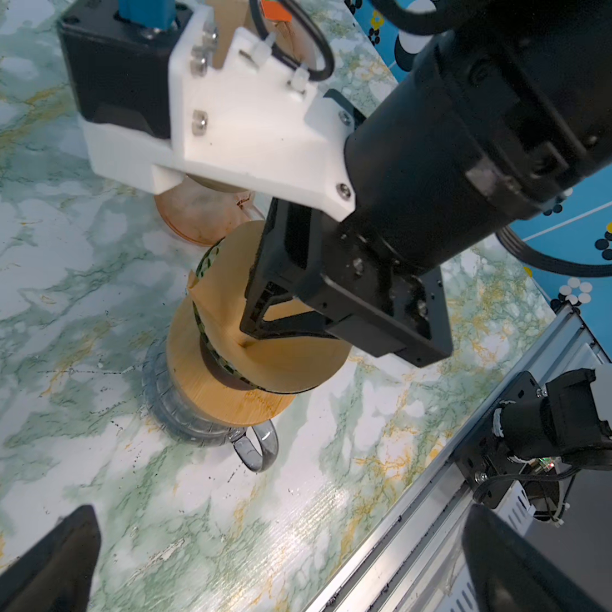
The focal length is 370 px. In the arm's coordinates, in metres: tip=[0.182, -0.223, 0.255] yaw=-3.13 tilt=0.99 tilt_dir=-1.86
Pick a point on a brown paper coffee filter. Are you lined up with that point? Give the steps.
Brown paper coffee filter: at (283, 364)
Going straight down, the gripper lands at: (147, 512)
Gap right in the picture ≈ 0.039 m
Gap up in the picture ≈ 0.067 m
Picture right, in the arm's axes = (cos(yaw), sin(yaw)) = (cos(-3.13), sin(-3.13)) = (-1.000, -0.012)
Picture up, in the arm's axes = (-sin(yaw), cos(yaw)) = (0.012, -1.000)
Move = gap right * picture right + gap up * picture up = 0.039 * (-1.000, -0.012) + 0.067 * (0.012, -1.000) = (-0.038, -0.067) m
Target = tip + move = (0.182, -0.223) + (-0.038, -0.067) = (0.144, -0.290) m
Distance to move = sqrt((-0.038)^2 + (-0.067)^2) = 0.077 m
Lined up (within 0.02 m)? 0.077 >= 0.02, so no
